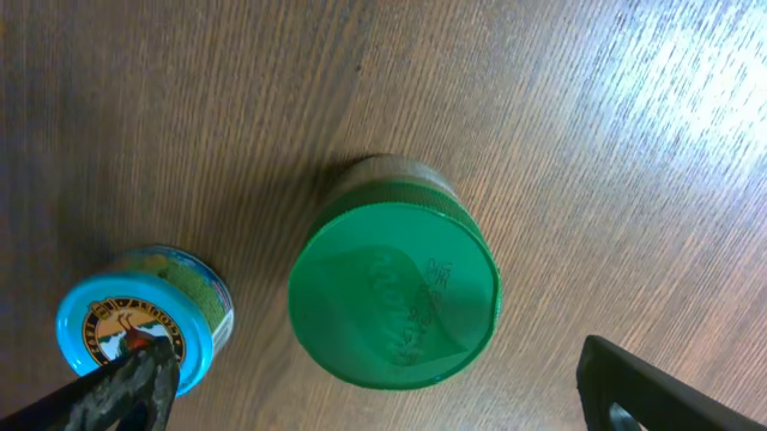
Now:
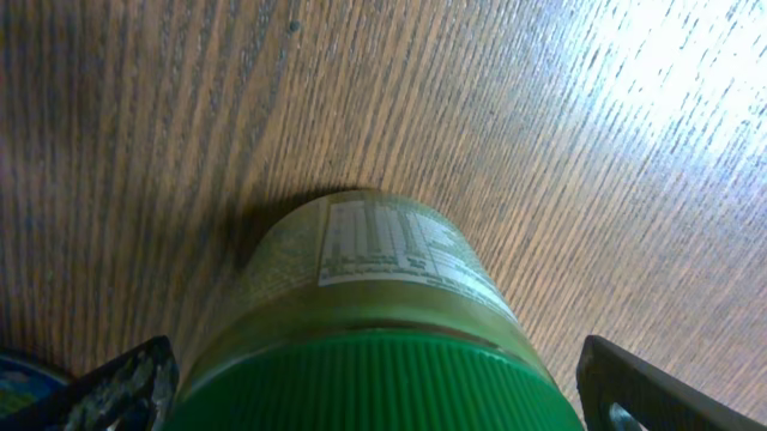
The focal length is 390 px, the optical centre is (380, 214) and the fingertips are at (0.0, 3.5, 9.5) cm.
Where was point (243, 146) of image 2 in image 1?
[328, 131]
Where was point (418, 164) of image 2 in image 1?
[424, 142]
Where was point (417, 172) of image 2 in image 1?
[423, 147]
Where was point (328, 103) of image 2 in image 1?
[375, 108]
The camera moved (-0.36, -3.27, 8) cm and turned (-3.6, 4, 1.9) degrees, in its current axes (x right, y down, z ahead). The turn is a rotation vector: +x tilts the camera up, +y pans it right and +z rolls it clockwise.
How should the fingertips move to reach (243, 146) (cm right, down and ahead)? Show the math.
Same point in image 1: (328, 131)
Lens distortion: small
With the camera's turn undone = (328, 131) rotated by (3.6, -4, -1.9) degrees = (296, 106)
Parallax in x = 296 - 243 = 53 px
Pixels from centre = 296 - 380 = -84 px
Depth = (focal length × move right - pixels from centre × move ahead) / parallax = (390 × (-0.36) - (-84) × 8) / 53 = (-140.4 - (-672)) / 53 = 531.6 / 53 = 10.0 cm
Right of the camera = (x - centre x) × depth / focal length = (243 - 380) × 10.0 / 390 = -3.5 cm
Down from the camera = (y - centre y) × depth / focal length = (146 - 214) × 10.0 / 390 = -1.7 cm
From the fingertips = (right, down, depth) - fingertips = (-3.5, -1.7, 10.0) - (0.0, 3.5, 9.5) = (-3.5, -5.2, 0.5) cm
Between the fingers? no
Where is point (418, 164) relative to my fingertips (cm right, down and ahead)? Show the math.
Same point in image 1: (424, 142)
Lens distortion: small
With the camera's turn undone = (424, 142) rotated by (3.6, -4, -1.9) degrees = (394, 116)
Parallax in y = 116 - 164 = -48 px
Pixels from centre = 116 - 214 = -98 px
Depth = (focal length × move down - pixels from centre × move ahead) / parallax = (390 × (-3.27) - (-98) × 8) / (-48) = (-1275.3 - (-784)) / (-48) = -491.3 / (-48) = 10.2 cm
Right of the camera = (x - centre x) × depth / focal length = (418 - 380) × 10.2 / 390 = 1.0 cm
Down from the camera = (y - centre y) × depth / focal length = (164 - 214) × 10.2 / 390 = -1.3 cm
From the fingertips = (right, down, depth) - fingertips = (1.0, -1.3, 10.2) - (0.0, 3.5, 9.5) = (1.0, -4.8, 0.7) cm
Between the fingers? no
